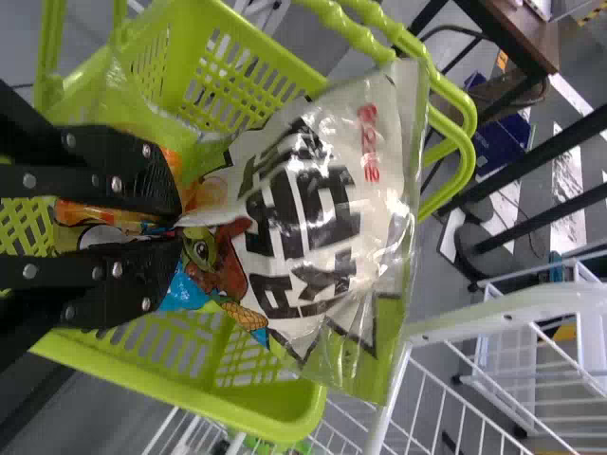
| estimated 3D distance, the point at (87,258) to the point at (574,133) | 1.89 m |
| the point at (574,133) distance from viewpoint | 1.54 m |
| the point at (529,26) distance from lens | 0.95 m |
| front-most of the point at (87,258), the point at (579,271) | the point at (87,258) |
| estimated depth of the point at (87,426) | 0.95 m |
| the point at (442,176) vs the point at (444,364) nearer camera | the point at (444,364) |
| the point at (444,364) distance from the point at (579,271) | 0.69 m |
